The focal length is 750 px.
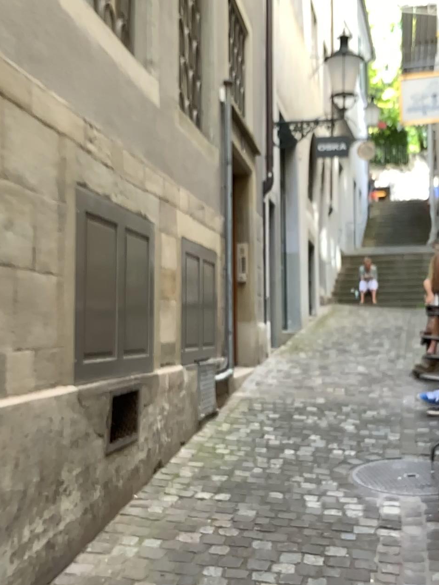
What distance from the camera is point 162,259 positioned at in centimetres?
460

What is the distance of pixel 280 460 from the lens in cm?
465

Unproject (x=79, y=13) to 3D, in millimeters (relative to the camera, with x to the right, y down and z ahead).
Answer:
(-647, -1287, 3445)

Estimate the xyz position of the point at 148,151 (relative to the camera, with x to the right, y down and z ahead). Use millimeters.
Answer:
(-417, -826, 4409)

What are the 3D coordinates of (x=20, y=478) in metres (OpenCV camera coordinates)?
(-0.70, 0.65, 2.71)

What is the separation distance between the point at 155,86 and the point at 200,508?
2.46 meters

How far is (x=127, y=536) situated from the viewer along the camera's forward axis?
3397 mm

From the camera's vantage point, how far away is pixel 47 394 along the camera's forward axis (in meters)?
2.96

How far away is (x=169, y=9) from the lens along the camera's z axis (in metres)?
4.64

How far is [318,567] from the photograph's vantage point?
3083mm

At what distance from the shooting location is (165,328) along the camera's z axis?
4689 millimetres

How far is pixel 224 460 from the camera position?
183 inches

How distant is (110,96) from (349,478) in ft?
8.03

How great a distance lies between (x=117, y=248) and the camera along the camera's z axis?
3.80 metres

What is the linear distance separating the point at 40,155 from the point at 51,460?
3.91 feet
